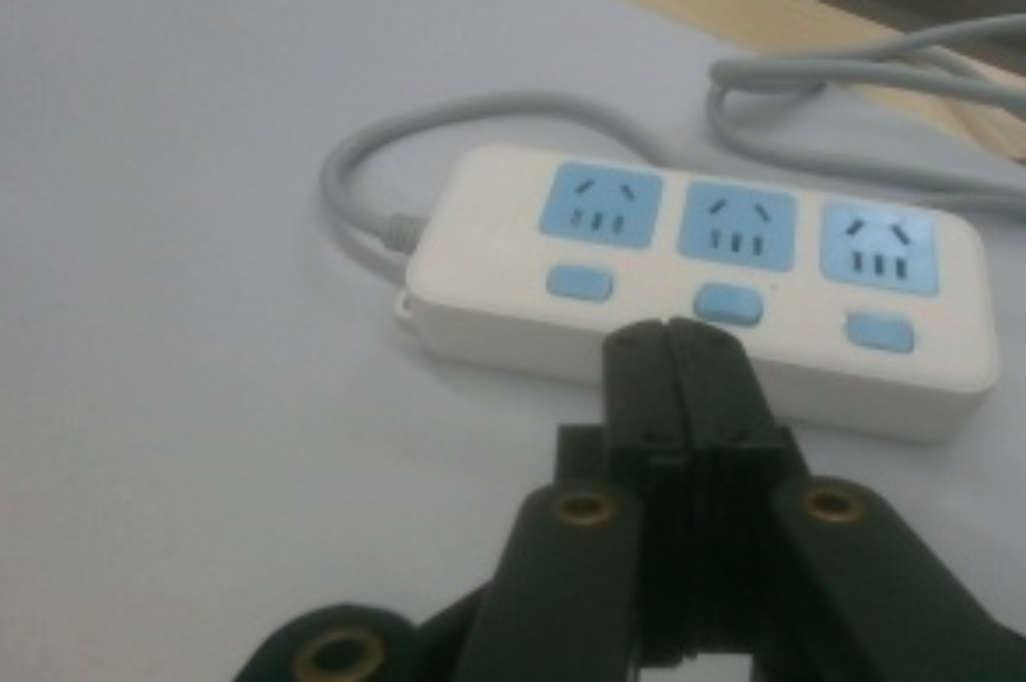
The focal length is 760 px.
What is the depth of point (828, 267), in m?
0.222
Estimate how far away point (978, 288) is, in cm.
21.8
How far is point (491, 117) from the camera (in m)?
0.308
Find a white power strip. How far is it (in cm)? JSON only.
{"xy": [702, 285], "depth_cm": 21.6}
